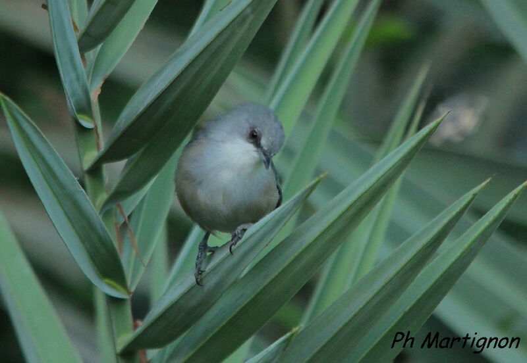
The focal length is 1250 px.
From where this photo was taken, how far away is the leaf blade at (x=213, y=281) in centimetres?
47.4
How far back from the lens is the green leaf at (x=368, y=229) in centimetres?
61.5
